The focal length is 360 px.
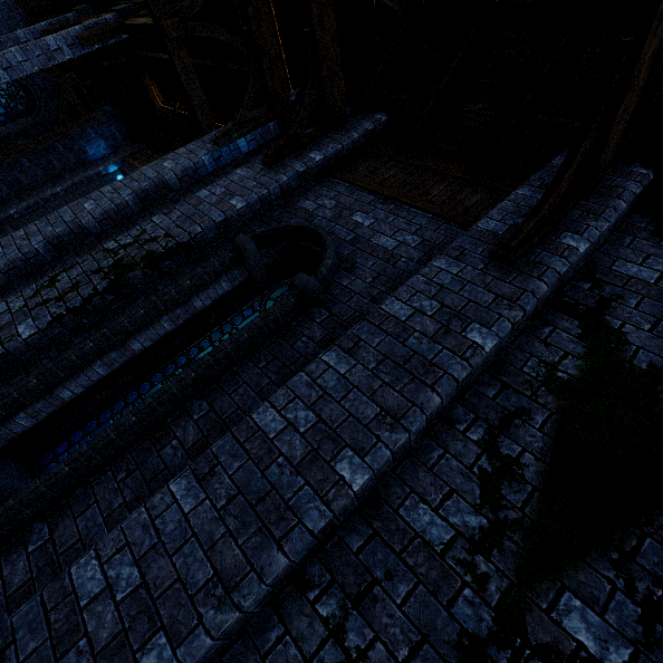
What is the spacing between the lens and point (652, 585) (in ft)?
6.41

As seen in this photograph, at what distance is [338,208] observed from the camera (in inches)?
199

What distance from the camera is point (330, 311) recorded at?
378cm

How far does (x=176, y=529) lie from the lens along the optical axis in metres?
2.36

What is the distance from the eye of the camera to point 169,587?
2.15 meters

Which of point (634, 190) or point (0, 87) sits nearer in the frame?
point (634, 190)

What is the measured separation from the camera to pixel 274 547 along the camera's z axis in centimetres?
218

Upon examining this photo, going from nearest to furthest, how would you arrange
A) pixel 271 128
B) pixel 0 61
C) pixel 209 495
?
pixel 209 495
pixel 271 128
pixel 0 61

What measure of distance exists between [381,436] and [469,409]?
0.82 meters

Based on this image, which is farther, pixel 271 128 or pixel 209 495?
pixel 271 128

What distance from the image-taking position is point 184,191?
20.7 ft

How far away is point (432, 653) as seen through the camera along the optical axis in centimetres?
194

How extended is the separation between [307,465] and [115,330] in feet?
9.07

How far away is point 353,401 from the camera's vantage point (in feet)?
8.96

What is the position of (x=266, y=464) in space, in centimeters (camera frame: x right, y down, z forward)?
(-47, 96, 253)

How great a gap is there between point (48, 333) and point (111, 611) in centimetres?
333

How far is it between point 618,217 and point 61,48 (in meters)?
12.9

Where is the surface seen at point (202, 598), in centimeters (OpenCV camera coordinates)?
(-76, 158, 207)

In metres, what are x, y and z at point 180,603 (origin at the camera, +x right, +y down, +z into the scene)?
(-0.90, 1.61, 2.08)

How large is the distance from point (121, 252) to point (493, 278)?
458 centimetres

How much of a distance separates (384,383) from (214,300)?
8.73 ft

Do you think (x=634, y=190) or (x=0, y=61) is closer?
(x=634, y=190)

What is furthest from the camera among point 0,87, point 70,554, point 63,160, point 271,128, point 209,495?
point 63,160
